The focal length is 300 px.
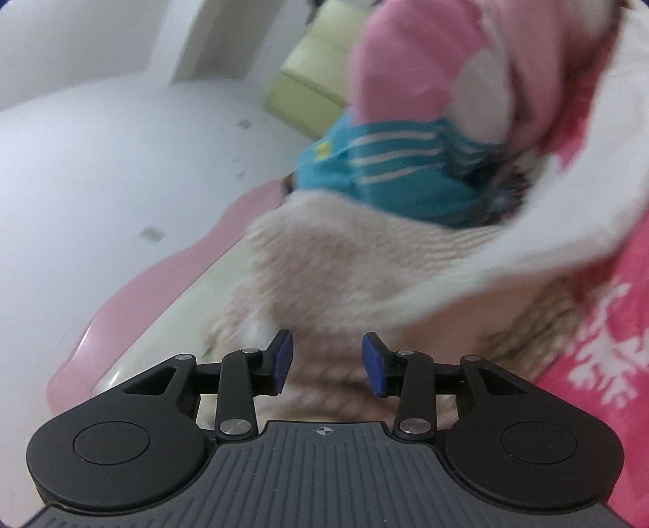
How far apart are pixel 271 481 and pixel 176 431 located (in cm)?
2.6

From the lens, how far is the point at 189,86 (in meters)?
1.854

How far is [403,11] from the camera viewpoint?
0.815 ft

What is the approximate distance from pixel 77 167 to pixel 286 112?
1.610m

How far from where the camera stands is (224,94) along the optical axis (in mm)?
1975

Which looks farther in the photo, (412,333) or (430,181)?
(430,181)

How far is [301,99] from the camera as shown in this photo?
203.6 centimetres

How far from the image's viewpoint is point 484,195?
386 mm

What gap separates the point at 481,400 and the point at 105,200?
1.267 meters

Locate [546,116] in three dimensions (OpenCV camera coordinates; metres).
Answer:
(0.285, -0.191, 0.276)

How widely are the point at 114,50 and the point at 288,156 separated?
5.656 feet

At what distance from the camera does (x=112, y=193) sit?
37.87 inches

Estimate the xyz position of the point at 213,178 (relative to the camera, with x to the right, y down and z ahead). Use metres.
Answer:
(-0.514, -0.397, 1.294)

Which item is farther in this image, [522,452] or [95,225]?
[95,225]

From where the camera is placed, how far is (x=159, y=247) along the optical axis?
3.047 feet

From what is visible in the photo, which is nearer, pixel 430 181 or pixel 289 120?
pixel 430 181

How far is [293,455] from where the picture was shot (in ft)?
0.172
